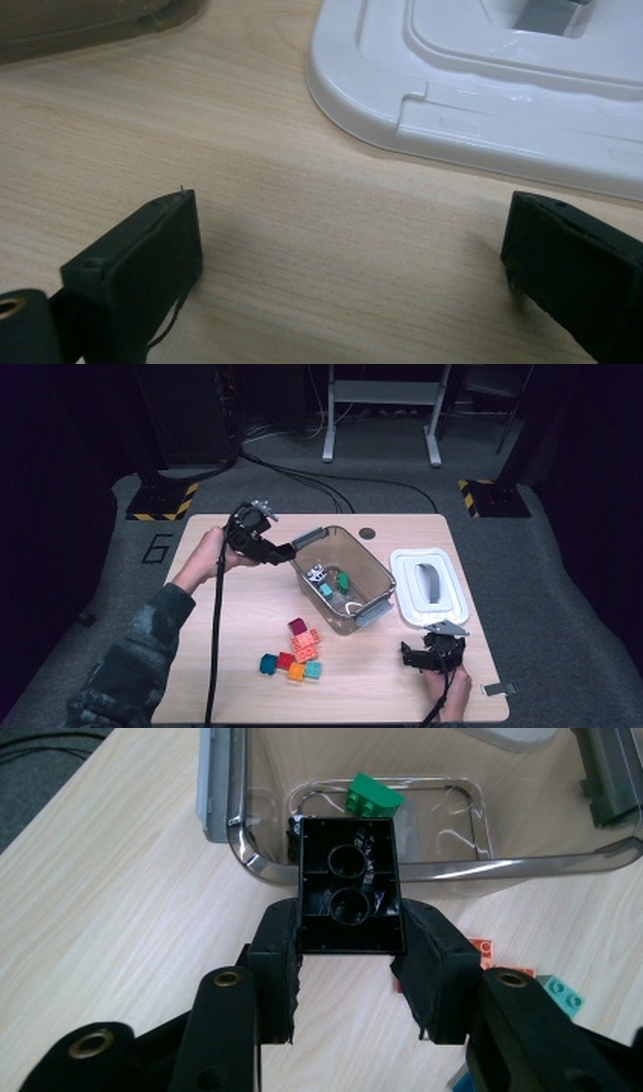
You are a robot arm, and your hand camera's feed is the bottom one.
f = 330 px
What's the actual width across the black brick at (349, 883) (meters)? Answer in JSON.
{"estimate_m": 0.032}

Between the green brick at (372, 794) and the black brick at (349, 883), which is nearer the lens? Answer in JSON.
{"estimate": "black brick"}

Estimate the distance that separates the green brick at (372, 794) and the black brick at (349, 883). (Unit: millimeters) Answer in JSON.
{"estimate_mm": 212}

